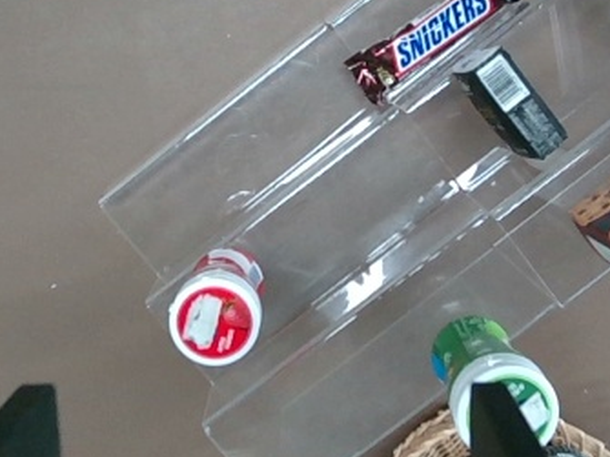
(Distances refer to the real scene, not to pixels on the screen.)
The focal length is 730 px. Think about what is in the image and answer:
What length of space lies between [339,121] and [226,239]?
131 mm

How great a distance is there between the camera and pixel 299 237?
1.986ft

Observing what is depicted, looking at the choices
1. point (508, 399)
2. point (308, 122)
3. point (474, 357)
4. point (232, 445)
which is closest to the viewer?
point (508, 399)

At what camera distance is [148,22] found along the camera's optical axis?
1.857ft

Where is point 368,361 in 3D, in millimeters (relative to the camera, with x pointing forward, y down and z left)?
(527, 94, -45)

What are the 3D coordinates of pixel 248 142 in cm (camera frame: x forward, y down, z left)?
(58.2, -6.9, 4.5)

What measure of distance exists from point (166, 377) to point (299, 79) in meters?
0.27

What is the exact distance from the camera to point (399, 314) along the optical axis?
51.4 centimetres

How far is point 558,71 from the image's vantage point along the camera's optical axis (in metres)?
0.58

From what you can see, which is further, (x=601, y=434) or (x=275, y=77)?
(x=601, y=434)

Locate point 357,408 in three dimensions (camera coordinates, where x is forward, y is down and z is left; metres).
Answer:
(0.539, 0.129, -0.038)

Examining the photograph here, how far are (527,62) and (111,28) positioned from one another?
0.34 m

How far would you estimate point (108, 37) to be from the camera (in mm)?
568

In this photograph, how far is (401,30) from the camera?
489mm

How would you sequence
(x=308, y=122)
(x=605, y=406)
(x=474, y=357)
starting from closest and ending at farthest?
(x=474, y=357) → (x=308, y=122) → (x=605, y=406)

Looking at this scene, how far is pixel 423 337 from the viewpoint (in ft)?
1.67

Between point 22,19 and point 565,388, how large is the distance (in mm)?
542

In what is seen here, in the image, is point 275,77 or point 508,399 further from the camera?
point 275,77

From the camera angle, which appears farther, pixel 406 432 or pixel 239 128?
pixel 406 432

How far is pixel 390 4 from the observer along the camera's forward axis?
1.839 ft

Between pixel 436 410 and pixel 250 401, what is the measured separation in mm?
183

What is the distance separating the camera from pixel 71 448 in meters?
0.64

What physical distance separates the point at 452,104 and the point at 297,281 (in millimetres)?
195
